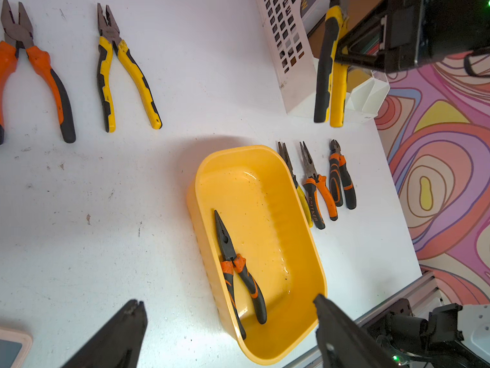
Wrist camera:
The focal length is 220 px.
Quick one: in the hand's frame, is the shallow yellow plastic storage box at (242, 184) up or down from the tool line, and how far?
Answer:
65 mm down
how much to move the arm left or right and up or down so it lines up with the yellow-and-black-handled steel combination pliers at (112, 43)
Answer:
157 mm left and 122 mm up
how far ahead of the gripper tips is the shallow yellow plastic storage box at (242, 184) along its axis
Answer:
260 mm
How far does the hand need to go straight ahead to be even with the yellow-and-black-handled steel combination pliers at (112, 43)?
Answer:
285 mm
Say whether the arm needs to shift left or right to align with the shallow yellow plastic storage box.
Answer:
right
